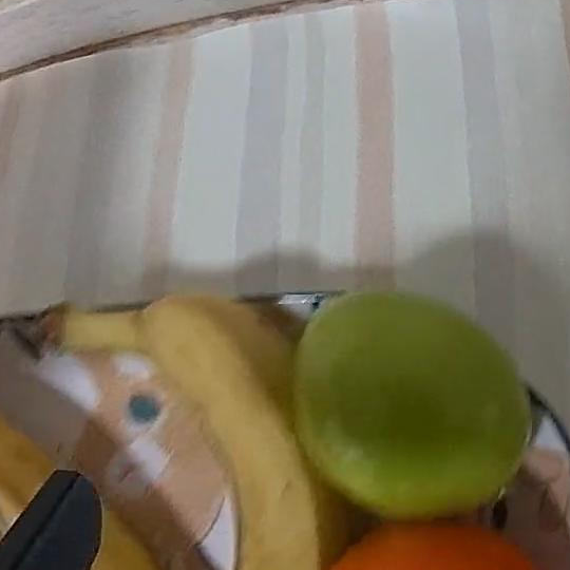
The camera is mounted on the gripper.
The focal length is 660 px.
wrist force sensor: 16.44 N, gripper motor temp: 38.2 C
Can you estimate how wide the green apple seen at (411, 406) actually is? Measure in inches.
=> 2.3 inches.
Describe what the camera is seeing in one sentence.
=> A slightly blurry close-up of bananas, a green apple and part of an orange round object on a patterned surface, with a pale striped backdrop behind them.
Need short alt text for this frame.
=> Fruit in front of pale stripes
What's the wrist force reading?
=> 16.44 N
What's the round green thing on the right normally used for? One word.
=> Eating
